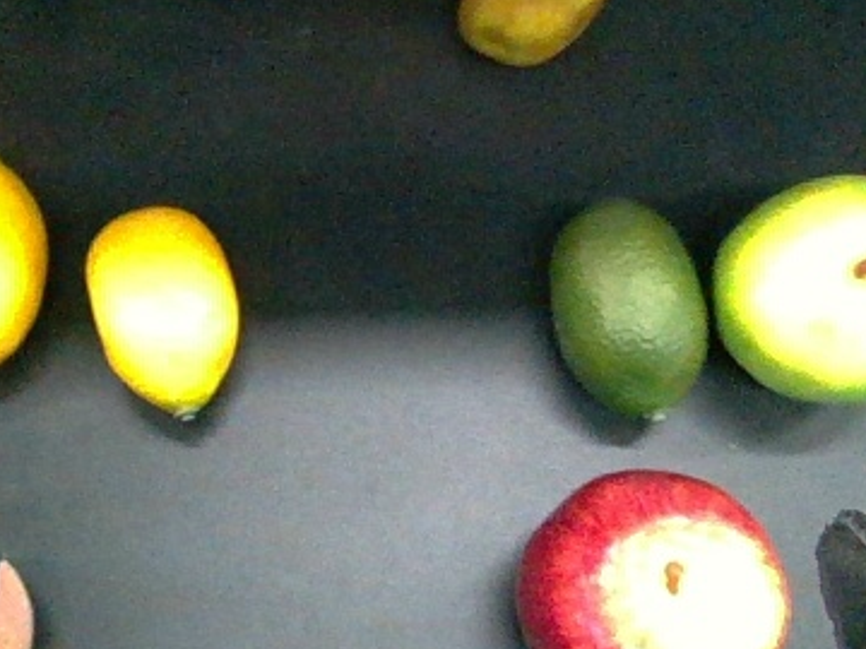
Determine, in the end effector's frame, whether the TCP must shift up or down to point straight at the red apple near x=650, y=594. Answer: down
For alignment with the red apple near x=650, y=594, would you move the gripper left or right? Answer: right
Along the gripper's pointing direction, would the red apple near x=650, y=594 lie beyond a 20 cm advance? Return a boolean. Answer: false
